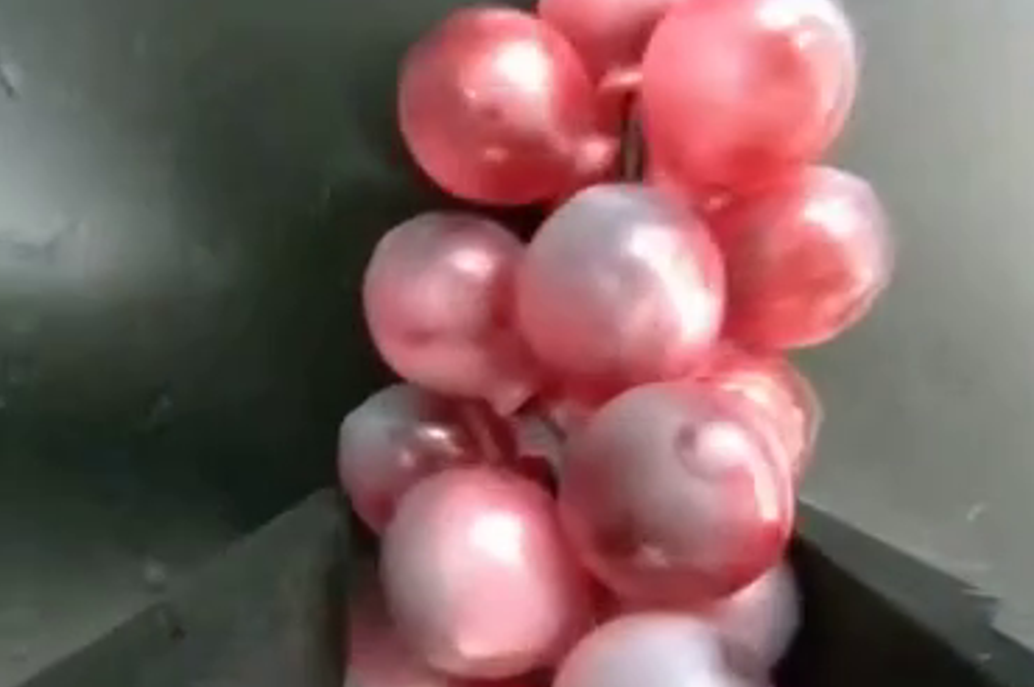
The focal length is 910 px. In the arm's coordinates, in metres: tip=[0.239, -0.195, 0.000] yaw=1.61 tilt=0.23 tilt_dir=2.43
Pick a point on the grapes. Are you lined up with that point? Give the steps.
Grapes: pixel (610, 381)
Spot straight below the gripper: (568, 532)
Error right in the picture ≈ -0.003 m
Error up in the picture ≈ 0.023 m
Picture right, in the arm's axes = (cos(yaw), sin(yaw)) = (cos(1.61), sin(1.61)) = (-0.039, 0.999)
Picture up, in the arm's axes = (-sin(yaw), cos(yaw)) = (-0.999, -0.039)
Move = error right * picture right + error up * picture up = -0.003 * (-0.039, 0.999) + 0.023 * (-0.999, -0.039) = (-0.023, -0.004) m
Goal = tip + move = (0.239, -0.195) + (-0.023, -0.004) = (0.216, -0.199) m
Length of the move = sqrt((-0.023)^2 + (-0.004)^2) = 0.023 m
Lined up (within 0.02 m)? 0.023 >= 0.02, so no
